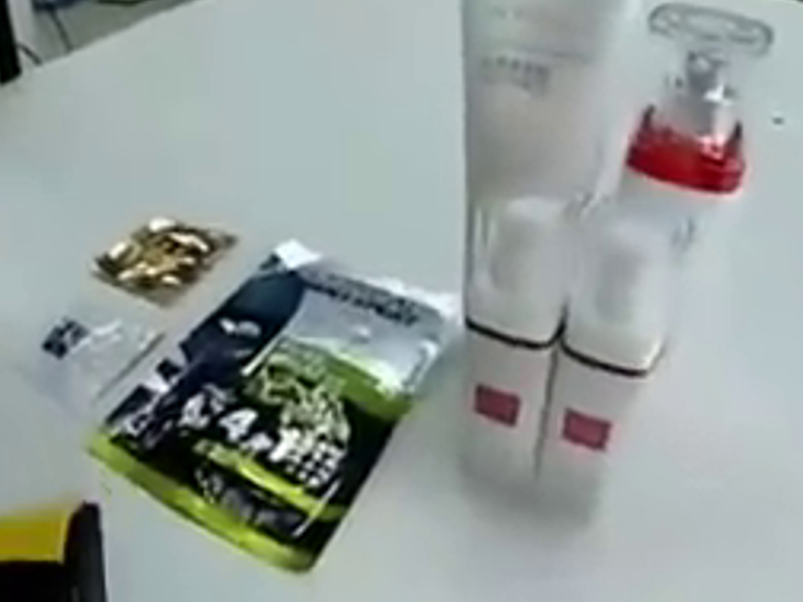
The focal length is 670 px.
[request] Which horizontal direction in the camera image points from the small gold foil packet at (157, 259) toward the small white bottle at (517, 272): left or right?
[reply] right
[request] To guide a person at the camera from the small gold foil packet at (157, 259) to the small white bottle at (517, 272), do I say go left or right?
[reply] right
